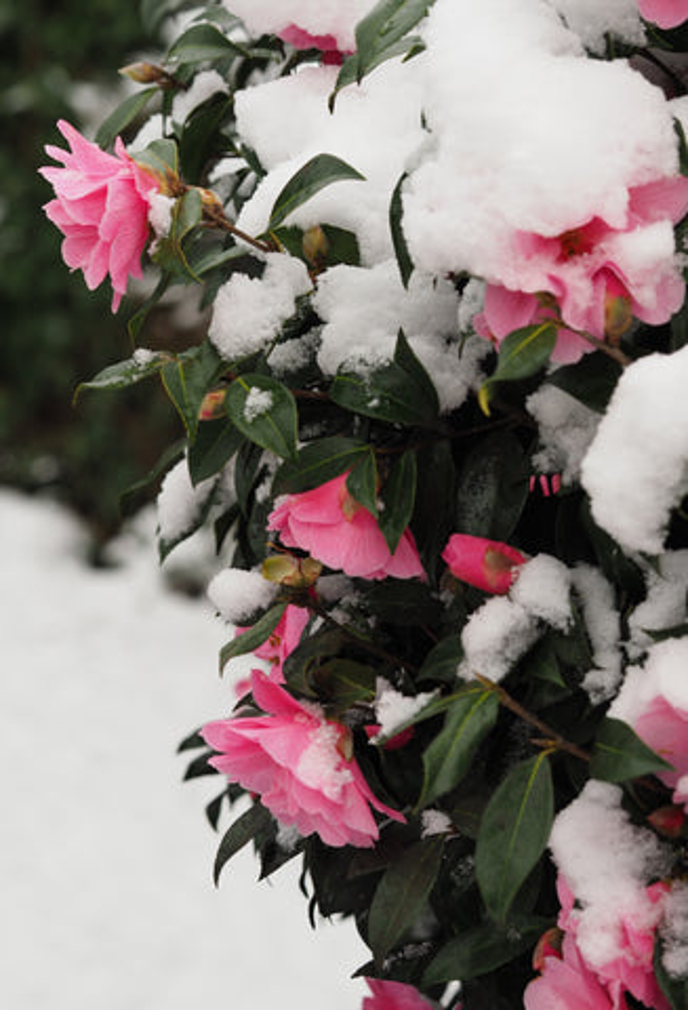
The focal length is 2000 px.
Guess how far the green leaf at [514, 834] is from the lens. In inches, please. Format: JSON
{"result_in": 34.8}
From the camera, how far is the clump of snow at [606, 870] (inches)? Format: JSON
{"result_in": 35.3}
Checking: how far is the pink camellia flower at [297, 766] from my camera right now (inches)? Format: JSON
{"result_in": 36.9}
